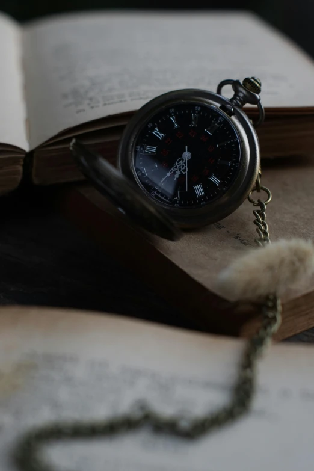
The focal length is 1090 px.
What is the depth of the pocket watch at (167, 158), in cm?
35.3
